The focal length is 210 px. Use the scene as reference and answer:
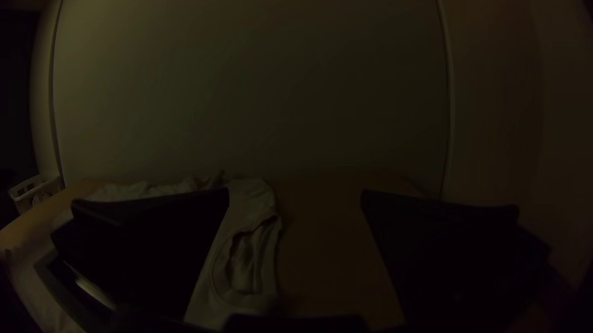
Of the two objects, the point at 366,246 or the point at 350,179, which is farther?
the point at 350,179

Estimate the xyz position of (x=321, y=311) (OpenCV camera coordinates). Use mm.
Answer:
(27, 176, 165)

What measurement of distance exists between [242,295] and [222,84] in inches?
20.17

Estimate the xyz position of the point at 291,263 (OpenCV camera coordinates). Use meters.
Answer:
(-0.005, 0.162, 0.245)

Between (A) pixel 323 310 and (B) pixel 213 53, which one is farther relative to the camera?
(B) pixel 213 53

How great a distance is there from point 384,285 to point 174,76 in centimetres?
68.8

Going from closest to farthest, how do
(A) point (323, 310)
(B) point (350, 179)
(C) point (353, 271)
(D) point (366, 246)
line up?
1. (A) point (323, 310)
2. (C) point (353, 271)
3. (D) point (366, 246)
4. (B) point (350, 179)

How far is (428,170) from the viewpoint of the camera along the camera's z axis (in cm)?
61.1

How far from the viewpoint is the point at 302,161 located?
1.944 ft

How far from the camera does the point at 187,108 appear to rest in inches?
22.08

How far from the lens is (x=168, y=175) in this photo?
1.975 ft

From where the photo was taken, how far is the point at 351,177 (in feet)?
1.675

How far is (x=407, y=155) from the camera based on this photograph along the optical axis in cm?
59.6

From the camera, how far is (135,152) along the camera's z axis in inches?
23.19

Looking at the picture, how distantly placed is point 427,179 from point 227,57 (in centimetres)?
74.3

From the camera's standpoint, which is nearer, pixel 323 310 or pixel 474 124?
pixel 323 310

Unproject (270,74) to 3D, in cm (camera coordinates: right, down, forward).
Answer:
(-6.7, -17.6, 54.4)

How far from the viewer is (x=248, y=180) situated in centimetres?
54.3

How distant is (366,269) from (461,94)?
65.2cm

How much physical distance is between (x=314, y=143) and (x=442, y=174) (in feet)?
1.593

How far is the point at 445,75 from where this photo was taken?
546mm

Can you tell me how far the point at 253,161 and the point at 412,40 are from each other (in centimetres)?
60.3

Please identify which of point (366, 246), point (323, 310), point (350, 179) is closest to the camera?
point (323, 310)
